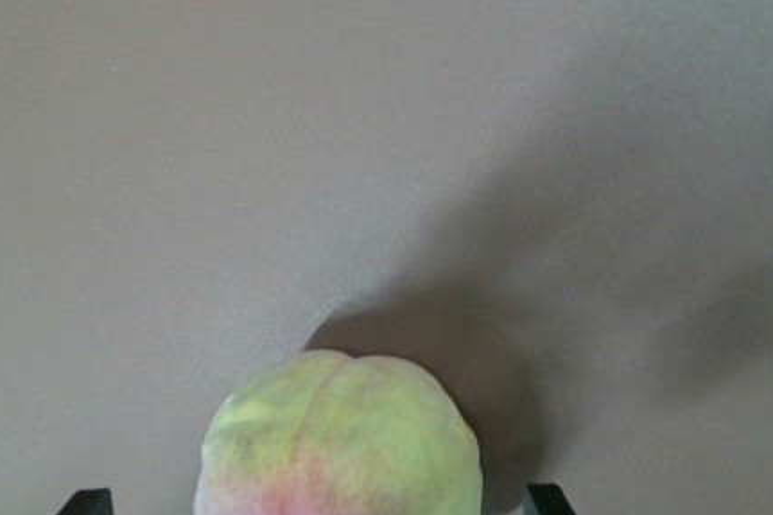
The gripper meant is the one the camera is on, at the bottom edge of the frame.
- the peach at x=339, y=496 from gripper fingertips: 5 mm.
